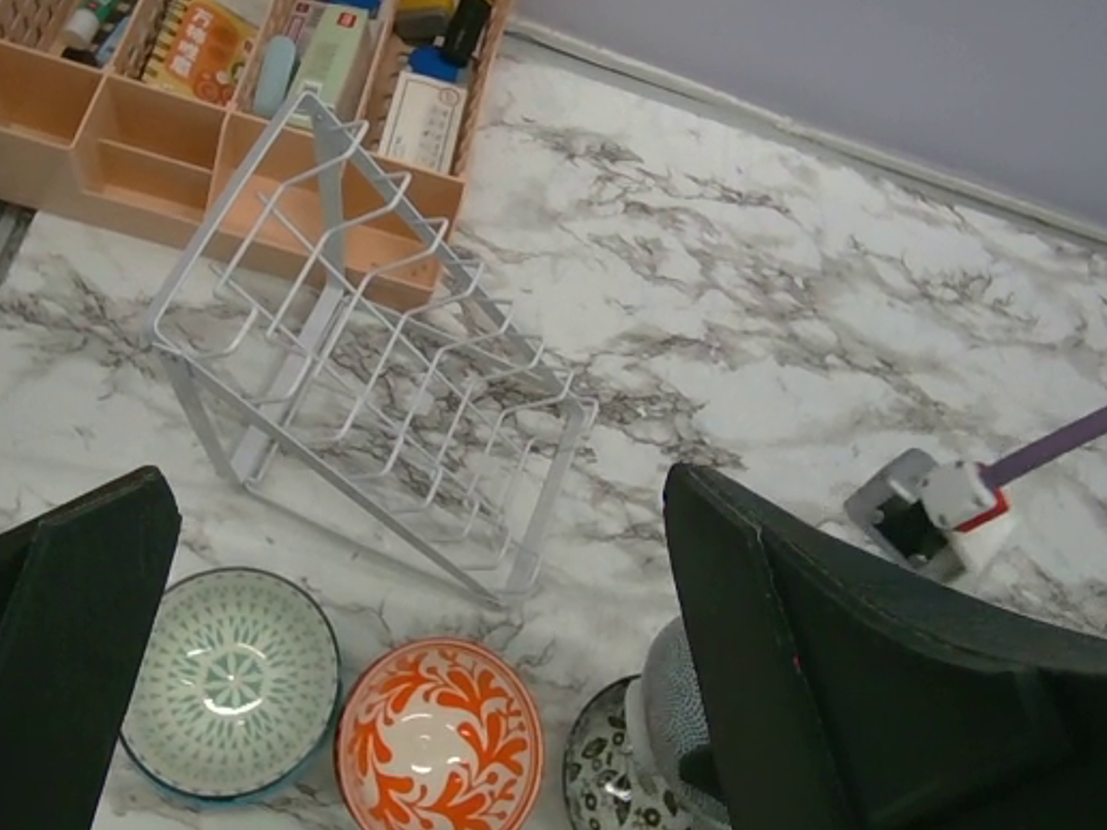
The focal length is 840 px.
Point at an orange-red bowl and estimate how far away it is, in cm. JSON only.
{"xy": [440, 736], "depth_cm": 49.2}
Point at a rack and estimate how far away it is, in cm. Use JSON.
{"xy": [432, 410], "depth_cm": 59.8}
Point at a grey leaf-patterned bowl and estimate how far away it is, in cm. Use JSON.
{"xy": [234, 693], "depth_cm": 48.1}
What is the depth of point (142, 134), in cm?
56.7
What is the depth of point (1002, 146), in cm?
76.9
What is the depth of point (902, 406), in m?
0.697
